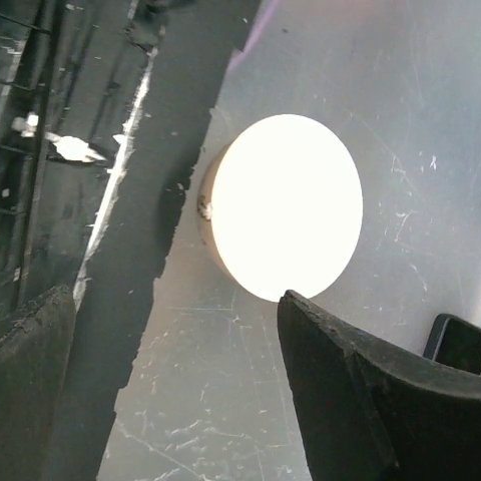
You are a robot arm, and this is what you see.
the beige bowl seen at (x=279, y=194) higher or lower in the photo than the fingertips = higher
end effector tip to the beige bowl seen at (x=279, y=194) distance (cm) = 14.3
